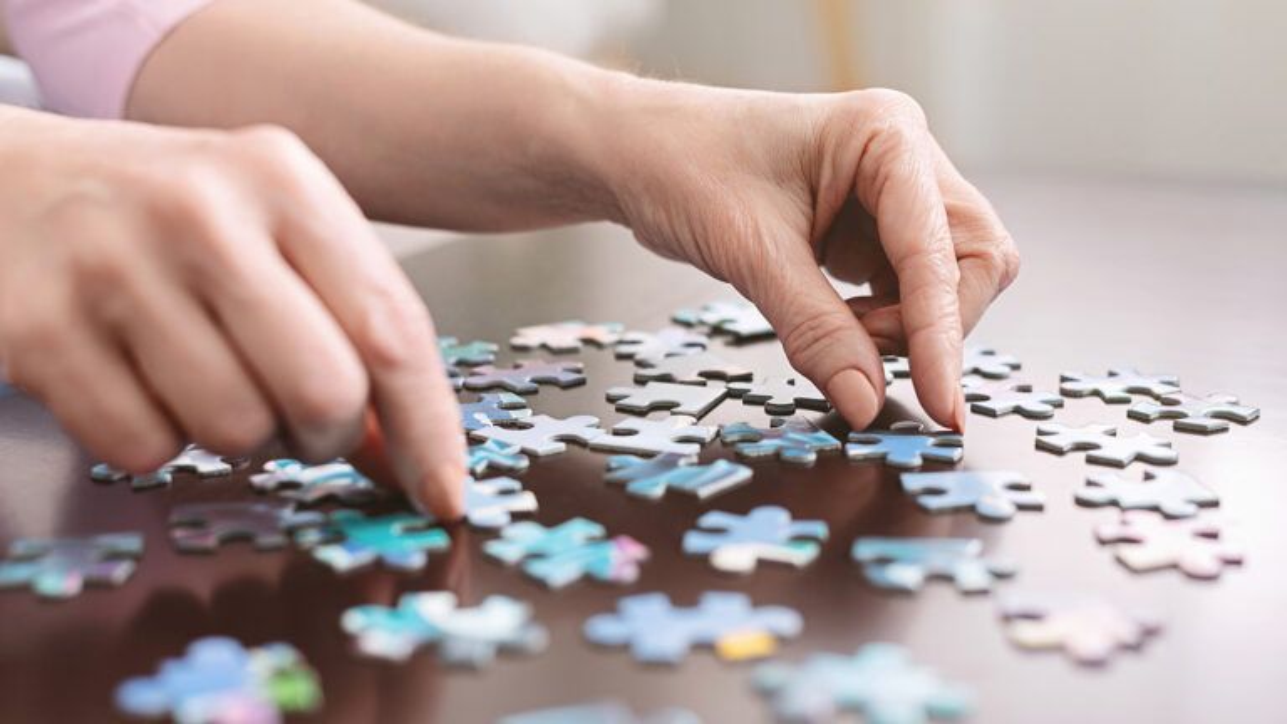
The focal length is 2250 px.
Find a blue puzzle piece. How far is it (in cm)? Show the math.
Location: (686, 624)
Endpoints: (585, 630), (800, 617)
Size in the image = sqrt((800 - 585)**2 + (630 - 617)**2) = 215 px
Actual size ~ 3.3 cm
Distance from the camera = focal length * actual size / size in the image = 2250 * 3.3 / 215 = 34.5 cm
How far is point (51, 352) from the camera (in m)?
0.361
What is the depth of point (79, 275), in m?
0.358
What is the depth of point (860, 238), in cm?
49.4
